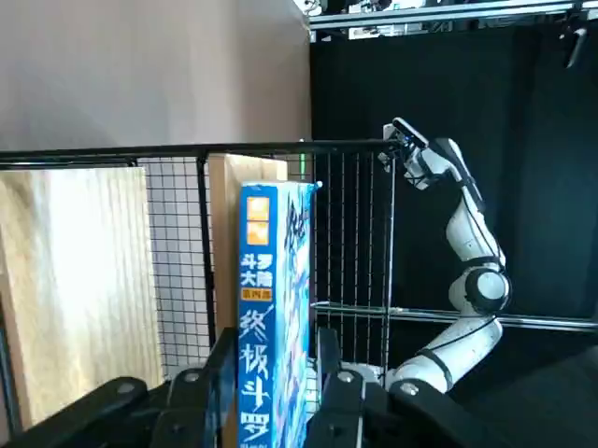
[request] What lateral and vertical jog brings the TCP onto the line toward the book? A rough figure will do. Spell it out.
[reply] left zero centimetres, up six centimetres
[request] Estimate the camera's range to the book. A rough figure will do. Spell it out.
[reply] fifteen centimetres
